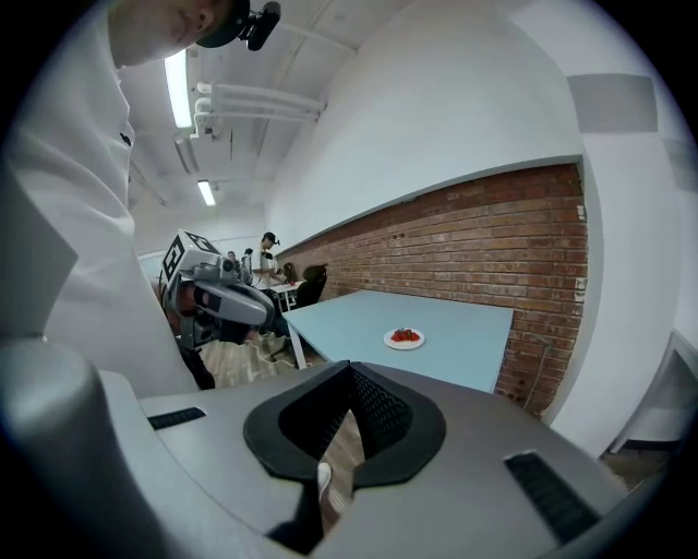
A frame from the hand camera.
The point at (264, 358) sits 70.9 inches from the camera.
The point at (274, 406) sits 2.3 inches from the camera.
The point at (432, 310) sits 32.3 inches from the camera.
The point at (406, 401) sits 2.5 inches from the camera.
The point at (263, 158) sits 92.6 inches from the camera.
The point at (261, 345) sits 84.4 inches from the camera.
